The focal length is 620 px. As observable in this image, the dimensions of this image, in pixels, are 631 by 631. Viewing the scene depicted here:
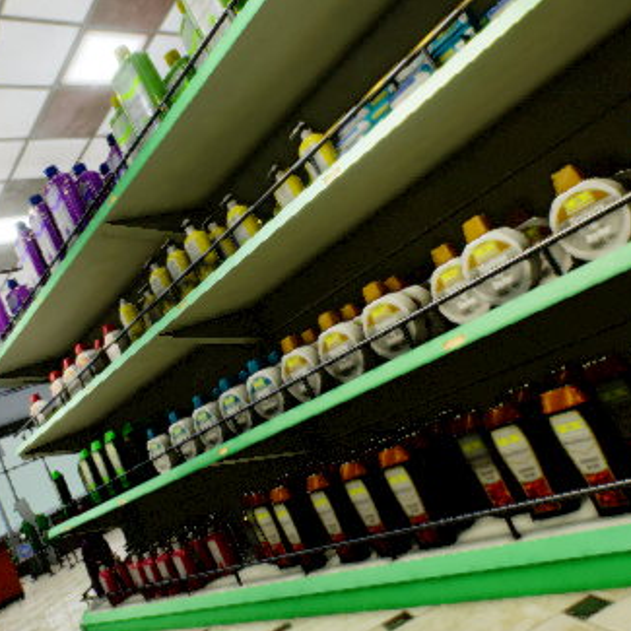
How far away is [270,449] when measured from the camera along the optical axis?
9.24 feet

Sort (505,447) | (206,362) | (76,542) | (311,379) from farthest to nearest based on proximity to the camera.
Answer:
(76,542) > (206,362) > (311,379) > (505,447)

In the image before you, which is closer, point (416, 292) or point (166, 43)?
point (416, 292)

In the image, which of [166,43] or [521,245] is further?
[166,43]

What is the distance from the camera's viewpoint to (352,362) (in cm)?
213

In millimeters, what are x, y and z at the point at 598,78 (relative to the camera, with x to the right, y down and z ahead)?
(814, -697, 1994)

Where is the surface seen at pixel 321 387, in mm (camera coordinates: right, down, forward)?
(6, 258, 2247)

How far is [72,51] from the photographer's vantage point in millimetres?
6125

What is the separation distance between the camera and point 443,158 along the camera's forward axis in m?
2.28

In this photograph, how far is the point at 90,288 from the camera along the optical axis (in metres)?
3.44

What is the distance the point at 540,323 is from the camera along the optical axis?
7.41 ft

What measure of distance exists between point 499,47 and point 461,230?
84 cm

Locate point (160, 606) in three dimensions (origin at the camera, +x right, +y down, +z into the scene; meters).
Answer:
(-0.83, 1.54, 3.18)

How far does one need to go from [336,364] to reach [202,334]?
893 millimetres

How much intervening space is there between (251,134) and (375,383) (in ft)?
4.32

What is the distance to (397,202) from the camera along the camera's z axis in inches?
98.0

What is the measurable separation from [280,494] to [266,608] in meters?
0.53

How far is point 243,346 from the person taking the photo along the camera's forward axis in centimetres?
322

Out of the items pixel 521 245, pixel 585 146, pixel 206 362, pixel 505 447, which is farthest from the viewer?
pixel 206 362

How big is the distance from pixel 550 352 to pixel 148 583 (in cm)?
248

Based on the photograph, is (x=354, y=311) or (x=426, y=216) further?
(x=426, y=216)

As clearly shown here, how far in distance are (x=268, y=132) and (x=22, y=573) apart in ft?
53.1

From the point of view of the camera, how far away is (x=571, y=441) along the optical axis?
68.3 inches
